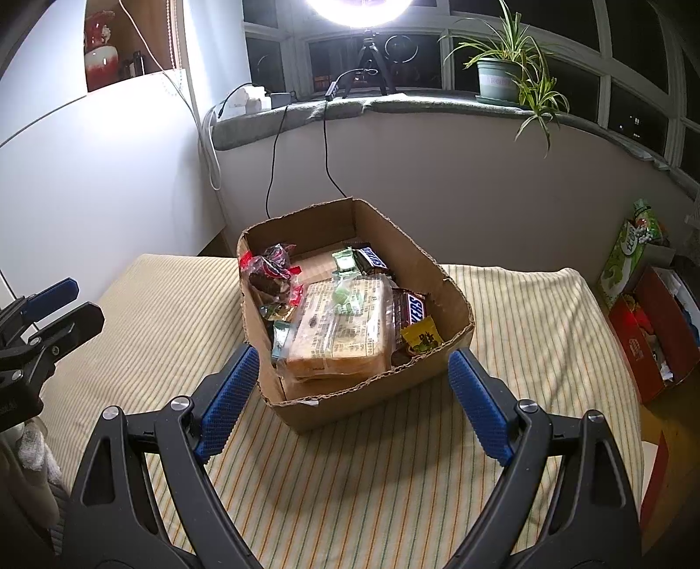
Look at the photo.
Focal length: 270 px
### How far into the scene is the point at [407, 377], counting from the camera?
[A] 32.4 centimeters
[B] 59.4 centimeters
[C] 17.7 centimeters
[C]

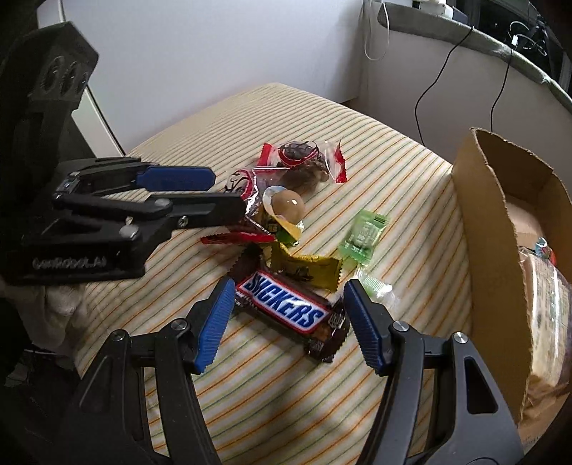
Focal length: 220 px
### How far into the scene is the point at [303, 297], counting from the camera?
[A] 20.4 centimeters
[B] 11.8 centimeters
[B]

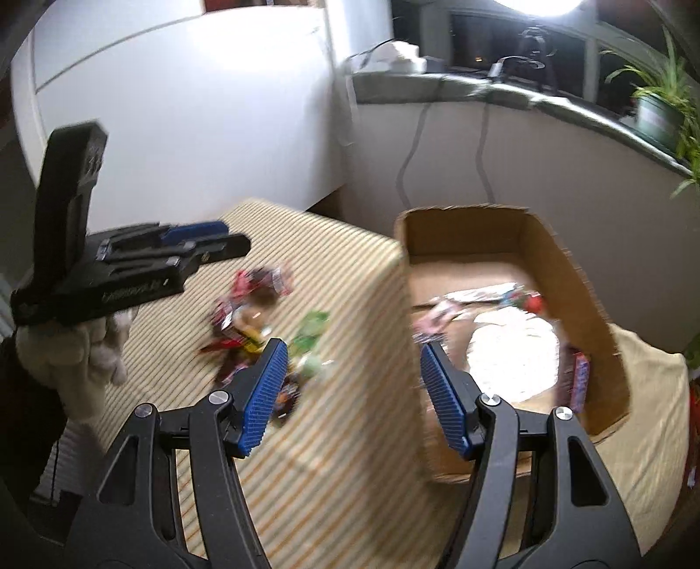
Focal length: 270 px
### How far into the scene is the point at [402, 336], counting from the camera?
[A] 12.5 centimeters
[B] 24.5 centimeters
[B]

